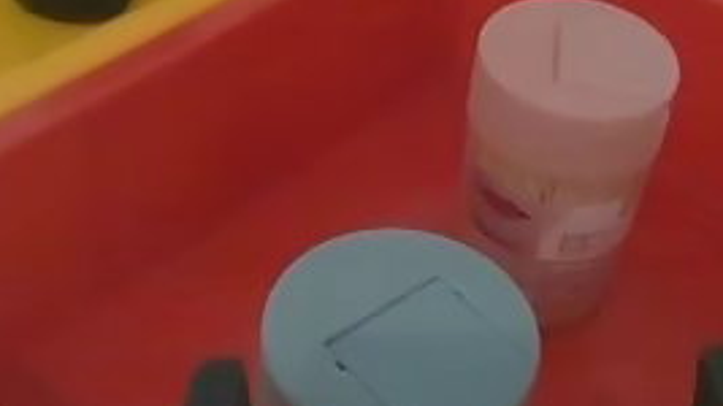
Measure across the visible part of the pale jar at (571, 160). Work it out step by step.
True span ≈ 4.7 cm
Edge pixels: (467, 130), (646, 183)
Span in pixels = √((646 − 467)² + (183 − 130)²) = 187 px
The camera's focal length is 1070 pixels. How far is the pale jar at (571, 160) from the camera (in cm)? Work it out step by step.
Depth = focal length × true span / span in pixels = 1070 × 4.7 / 187 = 26.9 cm
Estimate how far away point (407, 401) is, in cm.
18.1
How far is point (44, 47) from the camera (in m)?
0.377
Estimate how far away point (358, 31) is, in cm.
32.8
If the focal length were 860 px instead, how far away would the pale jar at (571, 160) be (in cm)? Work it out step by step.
Depth = focal length × true span / span in pixels = 860 × 4.7 / 187 = 21.6 cm
